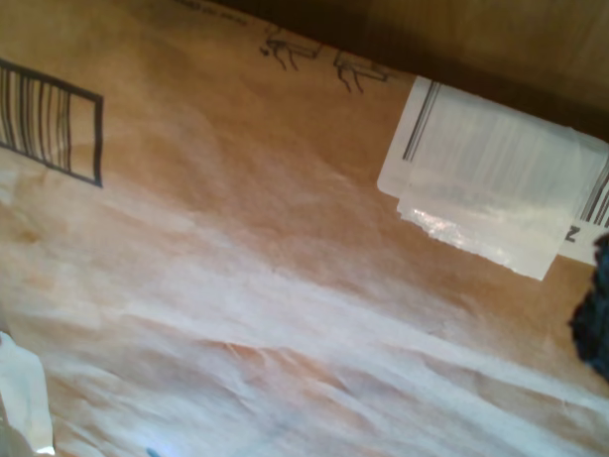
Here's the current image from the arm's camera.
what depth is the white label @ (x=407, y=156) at 7.2 in
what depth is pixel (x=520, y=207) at 7.0 in
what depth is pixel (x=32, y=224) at 10.7 in
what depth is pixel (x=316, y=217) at 7.8 in
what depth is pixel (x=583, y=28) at 9.2 in
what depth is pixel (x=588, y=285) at 7.1 in
